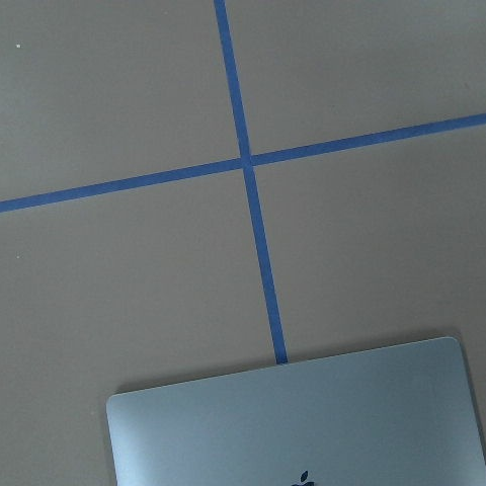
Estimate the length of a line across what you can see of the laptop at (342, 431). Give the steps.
True span: about 30.7 cm
Edge pixels: (115, 468), (474, 410)
Span in pixels = sqrt((474 - 115)^2 + (468 - 410)^2) = 364 px
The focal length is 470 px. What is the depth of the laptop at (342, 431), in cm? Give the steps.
Depth = focal length * true span / span in pixels = 470 * 30.7 / 364 = 39.6 cm
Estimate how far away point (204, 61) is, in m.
0.433
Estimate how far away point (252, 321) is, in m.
0.414
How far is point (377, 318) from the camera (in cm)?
40.8
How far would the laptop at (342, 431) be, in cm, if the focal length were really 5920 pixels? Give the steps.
Depth = focal length * true span / span in pixels = 5920 * 30.7 / 364 = 499.3 cm
